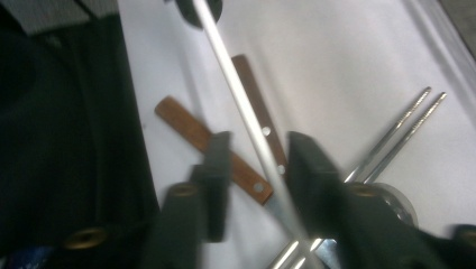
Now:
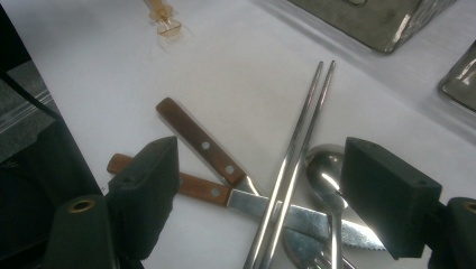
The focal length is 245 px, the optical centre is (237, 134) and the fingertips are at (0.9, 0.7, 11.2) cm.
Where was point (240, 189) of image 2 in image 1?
[281, 198]
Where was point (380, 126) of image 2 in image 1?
[453, 191]
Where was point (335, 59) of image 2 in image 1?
[446, 91]
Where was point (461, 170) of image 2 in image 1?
out of view
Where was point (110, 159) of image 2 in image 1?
[161, 101]
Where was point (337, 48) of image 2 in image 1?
[456, 78]
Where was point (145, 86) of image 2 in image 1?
[221, 26]
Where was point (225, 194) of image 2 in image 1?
[266, 194]
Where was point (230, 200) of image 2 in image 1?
[269, 202]
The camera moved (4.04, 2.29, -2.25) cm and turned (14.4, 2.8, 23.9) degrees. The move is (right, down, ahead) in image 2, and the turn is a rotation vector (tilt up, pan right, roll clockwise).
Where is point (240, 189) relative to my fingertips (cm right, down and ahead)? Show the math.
Same point in image 1: (281, 198)
Lens distortion: small
With the camera's turn undone = (281, 198) rotated by (-14.4, -2.8, -23.9) degrees = (310, 243)
Disparity in x = 310 - 240 = 70 px
Pixels from centre = 310 - 237 = 73 px
Depth = (focal length × move right - pixels from centre × move ahead) / disparity = (245 × 4.04 - 73 × (-2.25)) / 70 = (989.8 - (-164.25)) / 70 = 1154.05 / 70 = 16.5 cm
Right of the camera = (x - centre x) × depth / focal length = (240 - 237) × 16.5 / 245 = 0.2 cm
Down from the camera = (y - centre y) × depth / focal length = (189 - 134) × 16.5 / 245 = 3.7 cm
From the fingertips = (right, down, depth) - fingertips = (0.2, 3.7, 16.5) - (0.9, 0.7, 11.2) = (-0.7, 3.0, 5.3) cm
Between the fingers? no
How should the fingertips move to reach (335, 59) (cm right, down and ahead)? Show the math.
Same point in image 1: (446, 91)
Lens distortion: small
With the camera's turn undone = (446, 91) rotated by (-14.4, -2.8, -23.9) degrees = (397, 80)
Disparity in x = 397 - 335 = 62 px
Pixels from centre = 397 - 237 = 160 px
Depth = (focal length × move right - pixels from centre × move ahead) / disparity = (245 × 4.04 - 160 × (-2.25)) / 62 = (989.8 - (-360)) / 62 = 1349.8 / 62 = 21.8 cm
Right of the camera = (x - centre x) × depth / focal length = (335 - 237) × 21.8 / 245 = 8.7 cm
Down from the camera = (y - centre y) × depth / focal length = (59 - 134) × 21.8 / 245 = -6.7 cm
From the fingertips = (right, down, depth) - fingertips = (8.7, -6.7, 21.8) - (0.9, 0.7, 11.2) = (7.8, -7.4, 10.6) cm
Between the fingers? no
